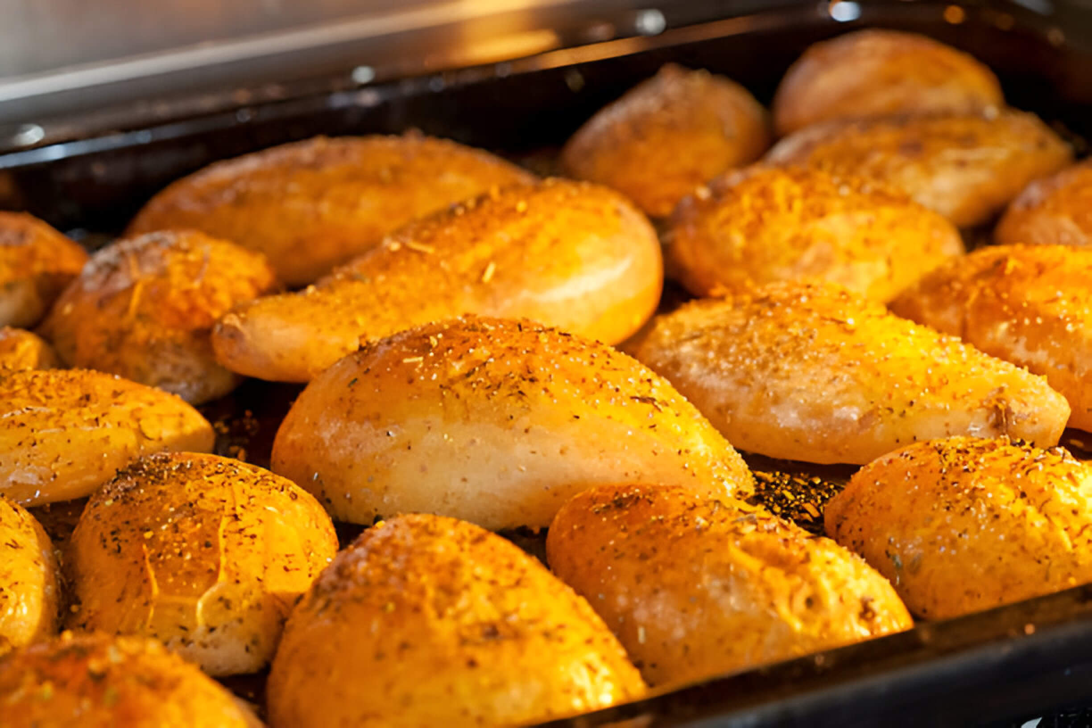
The baked potato half near (491, 428) is how far from the camera? (Unit: m) A rough figure will do. Number only. 0.32
The seasoned potato top near (466, 274) — depth? (Unit: m) A rough figure will do. Number only. 0.38
Work out which of the spot at (851, 56) and the spot at (1041, 509) is closer to the camera. spot at (1041, 509)
Out of the spot at (829, 469) and the spot at (516, 104), which is closer in? spot at (829, 469)
Can you estimate how far the seasoned potato top near (466, 274) is from the baked potato half near (491, 428)? (Unit: m) A rough figure will do. Number only. 0.06
